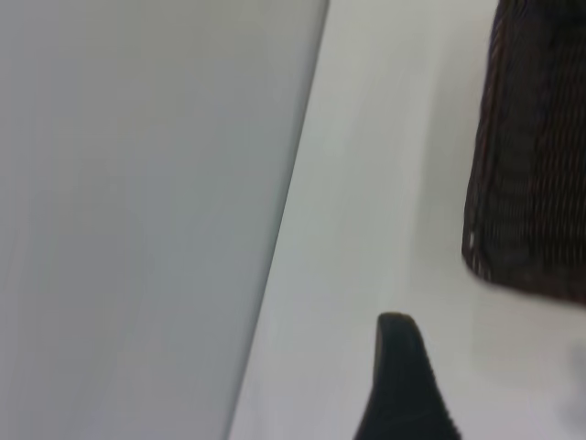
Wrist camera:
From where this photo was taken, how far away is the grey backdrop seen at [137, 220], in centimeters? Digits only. 64.3
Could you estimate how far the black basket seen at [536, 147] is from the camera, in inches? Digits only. 19.9
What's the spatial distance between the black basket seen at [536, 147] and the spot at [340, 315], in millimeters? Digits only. 302
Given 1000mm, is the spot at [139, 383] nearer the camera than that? yes
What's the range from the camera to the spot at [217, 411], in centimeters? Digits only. 79.1
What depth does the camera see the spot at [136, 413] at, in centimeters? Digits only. 69.7
